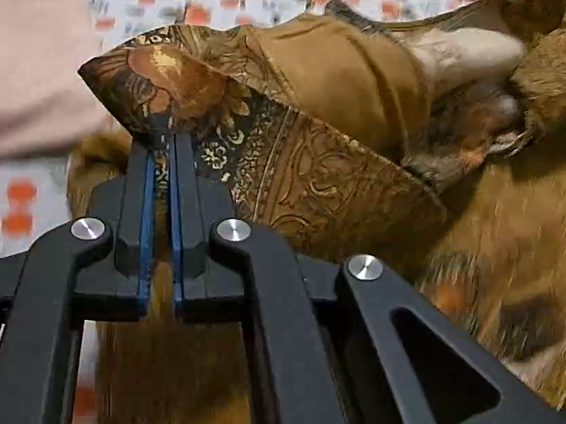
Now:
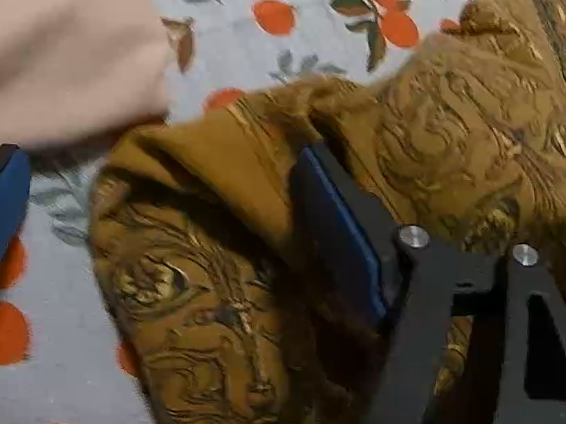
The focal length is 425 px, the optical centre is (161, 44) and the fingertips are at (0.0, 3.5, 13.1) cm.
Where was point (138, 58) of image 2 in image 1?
[96, 110]
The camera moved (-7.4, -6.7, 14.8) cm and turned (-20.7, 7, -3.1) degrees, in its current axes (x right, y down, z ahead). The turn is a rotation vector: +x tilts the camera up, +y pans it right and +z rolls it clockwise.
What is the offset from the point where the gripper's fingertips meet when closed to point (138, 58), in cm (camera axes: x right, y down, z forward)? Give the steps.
In image 1: (96, 110)
Lens distortion: small
Corrected for the turn = (96, 110) rotated by (20.7, -7, 3.1) degrees = (41, -51)
Shift in y = -51 - 58 = -109 px
Pixels from centre = -51 - 44 = -95 px
Depth = (focal length · move down - pixels from centre · move ahead) / shift = (425 · (-6.7) - (-95) · 14.8) / (-109) = (-2847.5 - (-1406)) / (-109) = -1441.5 / (-109) = 13.2 cm
Right of the camera = (x - centre x) · depth / focal length = (138 - 161) · 13.2 / 425 = -0.7 cm
Down from the camera = (y - centre y) · depth / focal length = (58 - 44) · 13.2 / 425 = 0.4 cm
Offset = (right, down, depth) - fingertips = (-0.7, 0.4, 13.2) - (0.0, 3.5, 13.1) = (-0.7, -3.1, 0.1) cm
Would closing now pinch that exact spot? no
